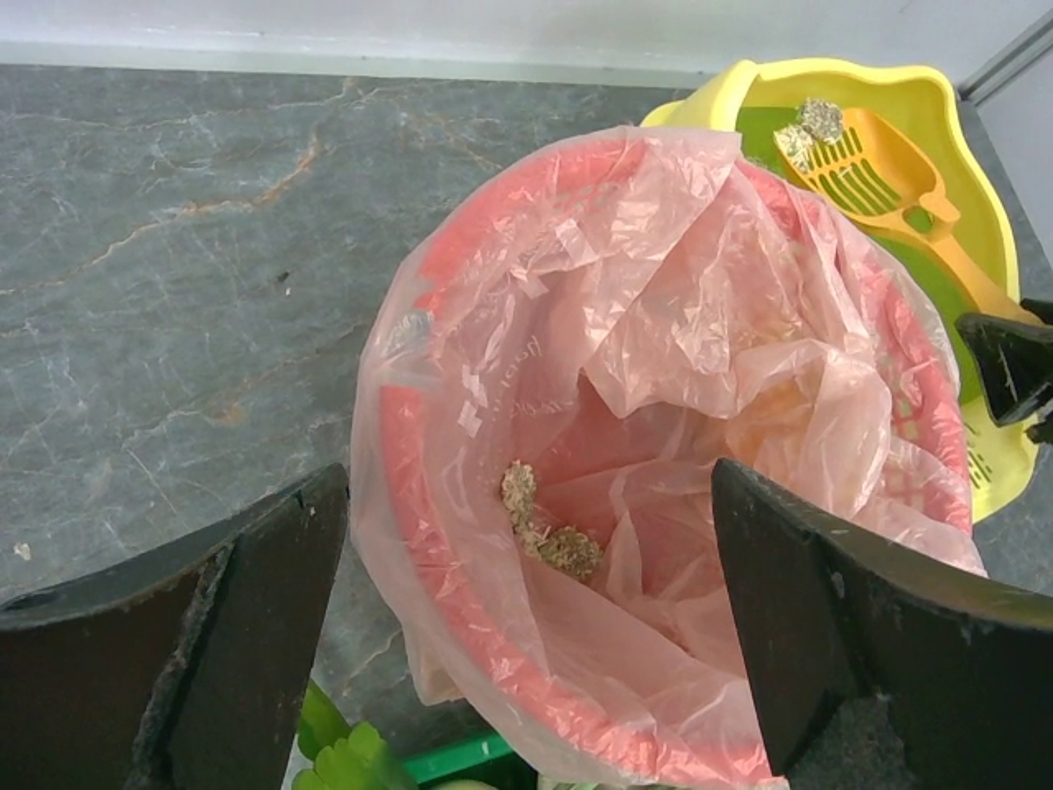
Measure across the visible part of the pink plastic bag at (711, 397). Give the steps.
Real size ≈ 28.6 cm
Opposite edges: (416, 682), (872, 244)
Apparent size = √((872 − 416)² + (682 − 244)²) = 632 px
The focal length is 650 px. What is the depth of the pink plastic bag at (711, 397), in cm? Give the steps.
Distance from the camera = focal length × real size / apparent size = 650 × 28.6 / 632 = 29.4 cm
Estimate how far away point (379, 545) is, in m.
0.206
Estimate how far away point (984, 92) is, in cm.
78.2
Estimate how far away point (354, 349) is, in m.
0.438
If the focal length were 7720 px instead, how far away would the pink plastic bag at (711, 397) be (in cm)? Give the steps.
Distance from the camera = focal length × real size / apparent size = 7720 × 28.6 / 632 = 349.4 cm
